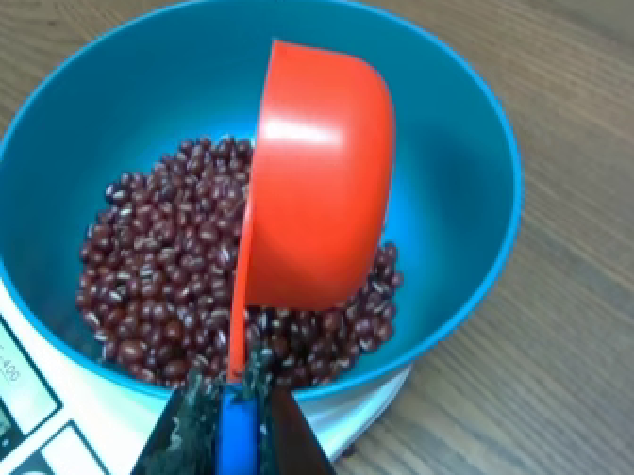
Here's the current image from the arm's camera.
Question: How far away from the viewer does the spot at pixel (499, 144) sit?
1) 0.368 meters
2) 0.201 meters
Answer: 2

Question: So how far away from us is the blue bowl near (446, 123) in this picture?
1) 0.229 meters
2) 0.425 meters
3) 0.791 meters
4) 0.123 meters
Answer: 1

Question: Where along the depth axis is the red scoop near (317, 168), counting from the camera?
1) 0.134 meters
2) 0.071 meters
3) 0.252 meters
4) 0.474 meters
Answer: 1

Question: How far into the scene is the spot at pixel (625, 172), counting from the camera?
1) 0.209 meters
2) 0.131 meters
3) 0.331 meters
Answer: 3

